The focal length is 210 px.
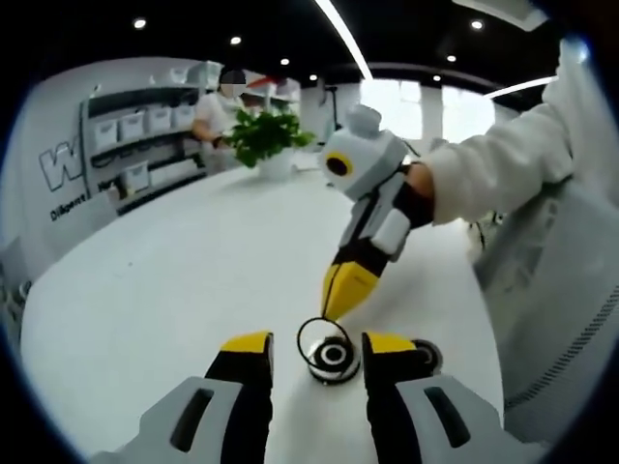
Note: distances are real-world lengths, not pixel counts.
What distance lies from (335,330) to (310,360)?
50 millimetres

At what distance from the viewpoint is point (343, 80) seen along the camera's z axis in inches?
159.48

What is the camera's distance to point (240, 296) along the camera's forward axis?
9.08 inches

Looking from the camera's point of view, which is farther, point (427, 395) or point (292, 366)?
point (292, 366)

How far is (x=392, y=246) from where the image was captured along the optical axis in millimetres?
145

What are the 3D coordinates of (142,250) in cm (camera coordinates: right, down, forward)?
(-37.9, 2.9, 33.8)

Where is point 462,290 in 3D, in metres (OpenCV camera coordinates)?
(0.191, 0.068, 0.208)

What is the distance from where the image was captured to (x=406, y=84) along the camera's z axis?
3.64 meters

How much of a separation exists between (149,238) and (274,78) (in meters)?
4.26

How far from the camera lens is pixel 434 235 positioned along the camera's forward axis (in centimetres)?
33.5

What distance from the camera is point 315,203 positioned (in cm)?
51.0

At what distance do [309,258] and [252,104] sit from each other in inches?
145.45

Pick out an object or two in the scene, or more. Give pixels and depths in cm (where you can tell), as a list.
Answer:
- black rubber ring (323, 333)
- plant (263, 135): 67.3 cm
- small metal wheel (333, 356): 14.1 cm

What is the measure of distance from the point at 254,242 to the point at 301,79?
536.5 centimetres

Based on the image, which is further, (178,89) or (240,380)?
(178,89)

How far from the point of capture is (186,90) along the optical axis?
1565 millimetres

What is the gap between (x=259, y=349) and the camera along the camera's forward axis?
0.08 metres

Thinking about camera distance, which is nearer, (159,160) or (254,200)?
(254,200)
